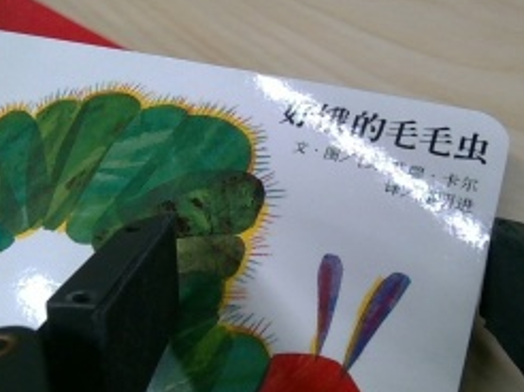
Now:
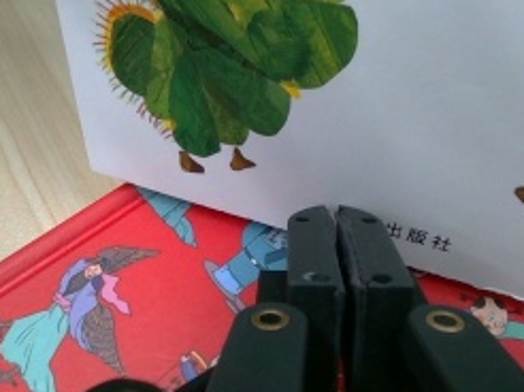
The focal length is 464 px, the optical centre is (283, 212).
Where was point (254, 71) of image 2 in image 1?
moved
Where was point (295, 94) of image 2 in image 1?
moved
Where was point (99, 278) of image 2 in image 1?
out of view
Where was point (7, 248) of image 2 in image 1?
out of view
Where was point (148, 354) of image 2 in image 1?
out of view
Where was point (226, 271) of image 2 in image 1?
out of view
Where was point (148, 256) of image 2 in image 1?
out of view
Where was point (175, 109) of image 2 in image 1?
out of view
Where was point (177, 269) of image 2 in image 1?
out of view
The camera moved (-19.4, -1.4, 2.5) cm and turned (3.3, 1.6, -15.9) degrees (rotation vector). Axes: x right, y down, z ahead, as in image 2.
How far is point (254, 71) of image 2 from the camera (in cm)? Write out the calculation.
Match in image 1: it moved, so can't triangulate
Depth ≈ 8.6 cm
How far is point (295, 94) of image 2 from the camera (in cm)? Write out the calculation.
Match in image 1: it moved, so can't triangulate
Depth ≈ 8.6 cm
